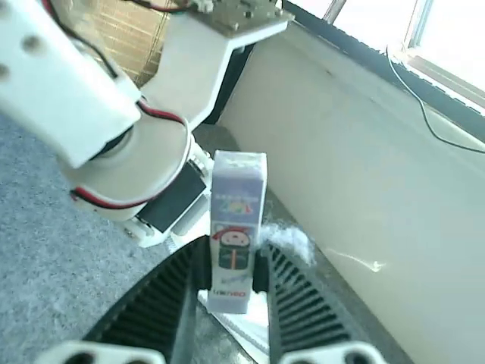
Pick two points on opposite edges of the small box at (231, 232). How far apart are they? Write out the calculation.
Real size: about 1.6 cm
Opposite edges: (210, 231), (258, 234)
Size in pixels = sqrt((258 - 210)^2 + (234 - 231)^2) = 48 px
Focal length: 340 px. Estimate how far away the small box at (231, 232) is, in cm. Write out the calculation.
Distance = focal length * real size / size in pixels = 340 * 1.6 / 48 = 11.3 cm
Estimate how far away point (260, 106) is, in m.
0.696
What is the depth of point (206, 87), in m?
0.141
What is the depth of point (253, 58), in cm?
71.5
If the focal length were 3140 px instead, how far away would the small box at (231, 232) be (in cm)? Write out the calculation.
Distance = focal length * real size / size in pixels = 3140 * 1.6 / 48 = 104.7 cm
